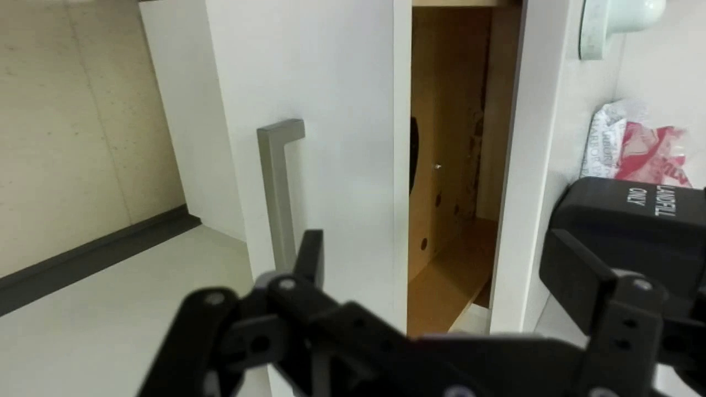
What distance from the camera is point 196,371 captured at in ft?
0.271

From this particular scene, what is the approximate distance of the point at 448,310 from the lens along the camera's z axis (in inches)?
22.55

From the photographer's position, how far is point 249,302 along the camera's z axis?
115 millimetres

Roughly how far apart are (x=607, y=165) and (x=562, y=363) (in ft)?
2.378

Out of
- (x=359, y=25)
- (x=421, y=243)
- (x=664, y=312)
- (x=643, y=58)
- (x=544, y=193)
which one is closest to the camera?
(x=664, y=312)

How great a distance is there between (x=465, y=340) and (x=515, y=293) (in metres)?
0.445

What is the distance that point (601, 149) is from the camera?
0.684m

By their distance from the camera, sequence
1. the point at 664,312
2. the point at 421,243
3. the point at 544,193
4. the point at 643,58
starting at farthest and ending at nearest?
the point at 643,58 > the point at 421,243 > the point at 544,193 > the point at 664,312

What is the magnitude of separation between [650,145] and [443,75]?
45.5cm

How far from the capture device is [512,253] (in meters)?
0.481

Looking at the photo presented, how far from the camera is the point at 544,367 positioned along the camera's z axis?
0.283ft

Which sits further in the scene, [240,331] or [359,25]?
[359,25]

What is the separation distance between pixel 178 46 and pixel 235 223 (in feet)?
1.250

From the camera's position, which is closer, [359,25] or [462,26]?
[359,25]

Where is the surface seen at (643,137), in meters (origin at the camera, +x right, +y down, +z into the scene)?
(0.520, -0.113, 0.729)

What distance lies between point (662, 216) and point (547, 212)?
4.65 inches

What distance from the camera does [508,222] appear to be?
0.468 m

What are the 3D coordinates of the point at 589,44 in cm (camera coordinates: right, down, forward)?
(24.5, -16.3, 42.3)

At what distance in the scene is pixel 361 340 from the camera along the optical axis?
0.086 m

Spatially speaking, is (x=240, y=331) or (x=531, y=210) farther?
(x=531, y=210)

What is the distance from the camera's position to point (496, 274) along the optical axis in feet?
1.665

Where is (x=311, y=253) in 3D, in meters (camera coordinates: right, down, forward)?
(-0.015, 0.018, 0.136)

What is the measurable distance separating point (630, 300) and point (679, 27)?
100.8cm
